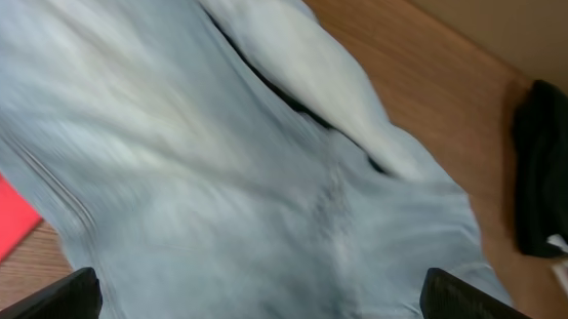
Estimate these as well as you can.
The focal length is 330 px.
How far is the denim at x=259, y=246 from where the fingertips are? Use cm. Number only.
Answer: 20.5
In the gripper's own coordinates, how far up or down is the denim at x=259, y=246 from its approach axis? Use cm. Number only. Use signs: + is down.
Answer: 12.2
